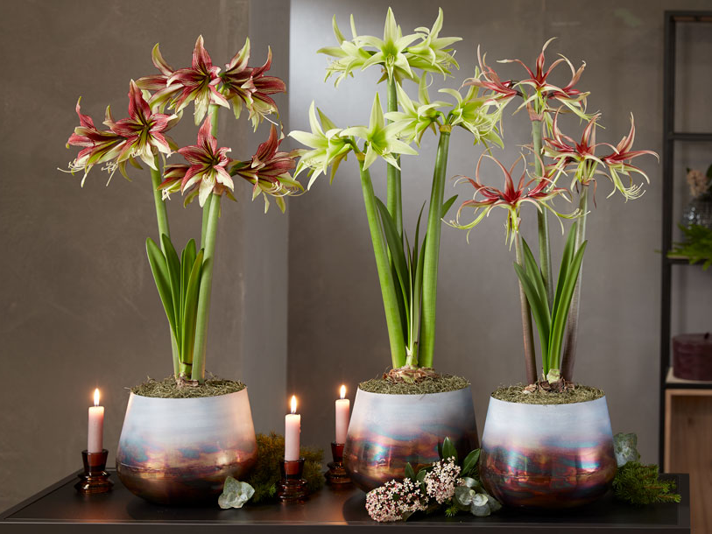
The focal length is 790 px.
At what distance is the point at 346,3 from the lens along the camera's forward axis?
325 centimetres

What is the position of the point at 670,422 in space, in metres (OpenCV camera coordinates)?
(1.15, 0.57, 2.84)

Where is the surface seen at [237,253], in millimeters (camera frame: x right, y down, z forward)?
(-276, -32, 1844)

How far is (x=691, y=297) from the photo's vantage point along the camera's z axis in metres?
3.11

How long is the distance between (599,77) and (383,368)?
1.46 meters

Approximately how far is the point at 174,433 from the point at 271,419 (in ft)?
4.17

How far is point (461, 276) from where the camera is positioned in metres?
3.21

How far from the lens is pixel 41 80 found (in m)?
1.80

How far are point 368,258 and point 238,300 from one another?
1478mm

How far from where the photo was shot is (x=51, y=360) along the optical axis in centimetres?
179

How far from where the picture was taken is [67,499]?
112cm

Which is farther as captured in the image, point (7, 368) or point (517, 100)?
point (517, 100)

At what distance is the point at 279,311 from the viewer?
109 inches

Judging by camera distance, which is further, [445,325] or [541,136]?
[445,325]

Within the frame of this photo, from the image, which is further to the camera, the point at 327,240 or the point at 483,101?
the point at 327,240

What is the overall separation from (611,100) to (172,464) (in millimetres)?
2610

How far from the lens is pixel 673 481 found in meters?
1.16

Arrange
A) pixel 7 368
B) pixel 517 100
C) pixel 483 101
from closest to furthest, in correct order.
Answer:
pixel 483 101 → pixel 7 368 → pixel 517 100

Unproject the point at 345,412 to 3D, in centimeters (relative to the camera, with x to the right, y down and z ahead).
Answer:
(-2, 23, 123)

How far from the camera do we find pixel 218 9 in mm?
1807

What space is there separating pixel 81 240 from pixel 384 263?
3.23 ft

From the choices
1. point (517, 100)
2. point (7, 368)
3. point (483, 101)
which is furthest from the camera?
point (517, 100)

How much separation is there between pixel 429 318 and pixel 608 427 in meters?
0.27
